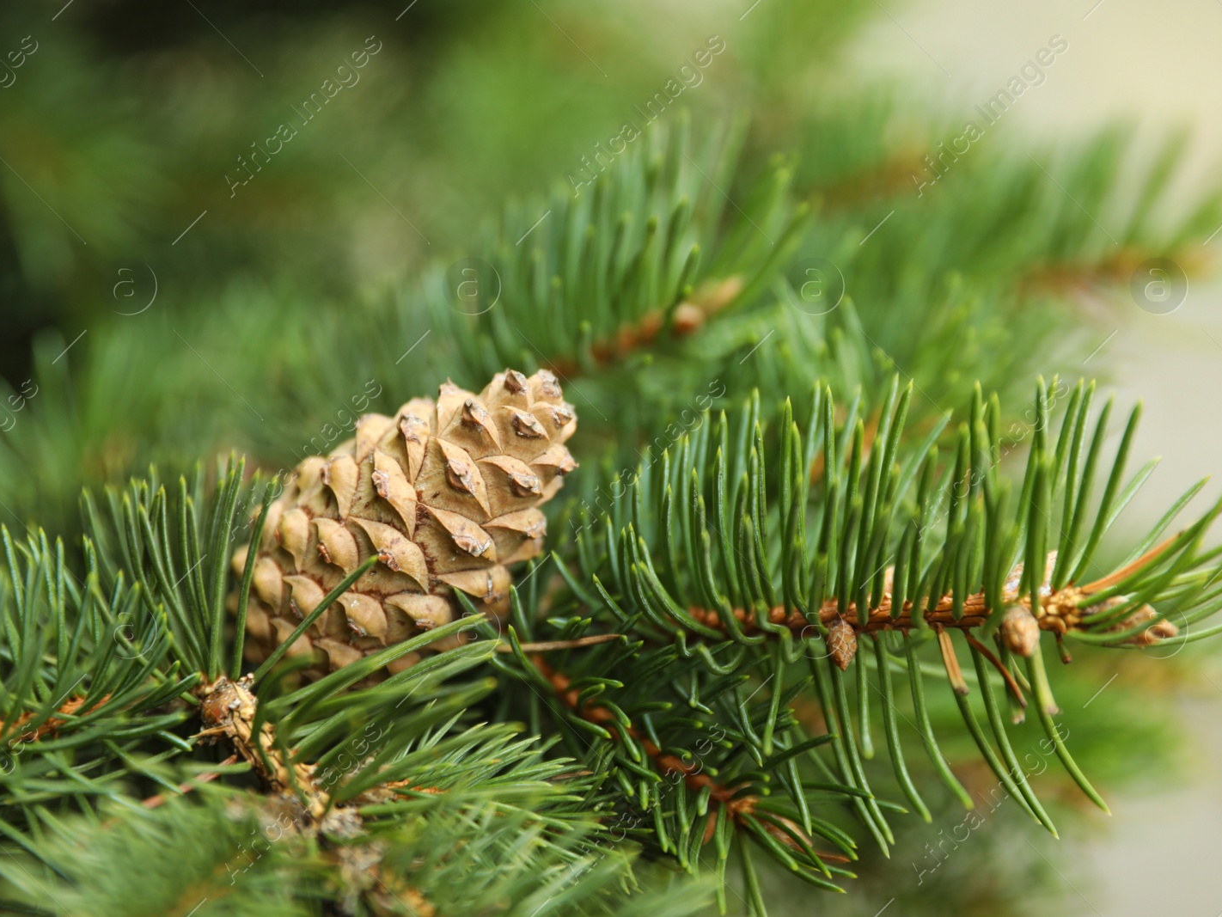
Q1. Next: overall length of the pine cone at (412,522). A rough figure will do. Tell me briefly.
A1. Estimated 5 cm.

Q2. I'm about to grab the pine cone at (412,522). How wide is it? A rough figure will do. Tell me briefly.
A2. Probably around 3 cm.

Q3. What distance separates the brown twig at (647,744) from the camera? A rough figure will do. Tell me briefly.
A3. Depth: 14 cm.

